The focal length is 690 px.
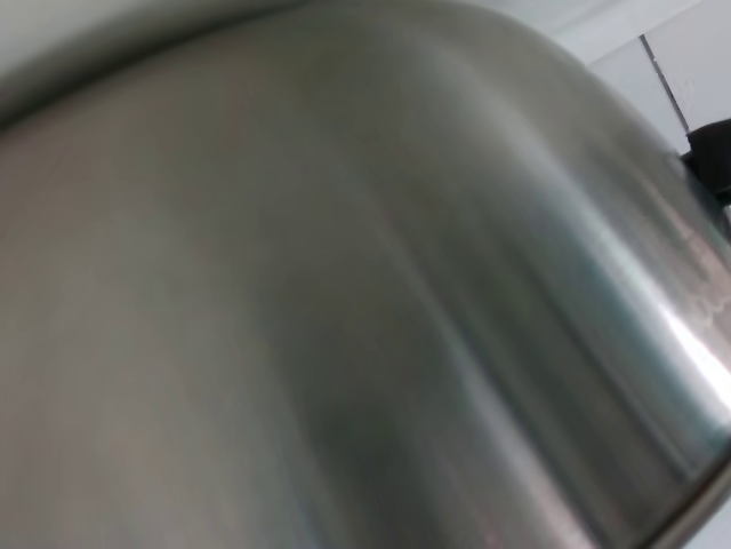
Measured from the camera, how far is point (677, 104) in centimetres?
61.6

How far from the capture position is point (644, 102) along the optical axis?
0.622 meters

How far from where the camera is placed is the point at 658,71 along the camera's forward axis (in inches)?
24.30

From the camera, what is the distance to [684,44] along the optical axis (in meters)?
0.606

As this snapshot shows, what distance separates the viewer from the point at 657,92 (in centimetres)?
61.9

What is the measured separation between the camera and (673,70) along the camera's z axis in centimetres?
61.2

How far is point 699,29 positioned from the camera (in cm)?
59.9
